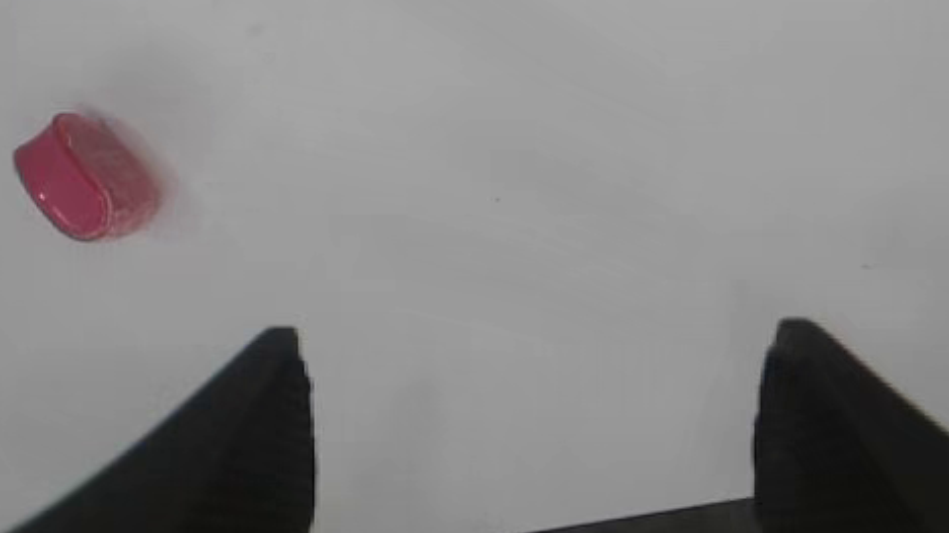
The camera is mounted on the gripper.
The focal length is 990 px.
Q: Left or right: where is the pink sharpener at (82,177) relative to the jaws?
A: For the pink sharpener at (82,177), it's left.
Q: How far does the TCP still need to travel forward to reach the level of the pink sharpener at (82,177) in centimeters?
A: I'd say 16.1 cm.
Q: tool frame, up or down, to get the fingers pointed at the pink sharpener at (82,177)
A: It's down.
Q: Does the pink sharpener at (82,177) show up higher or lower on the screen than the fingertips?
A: The pink sharpener at (82,177) is higher in the image.
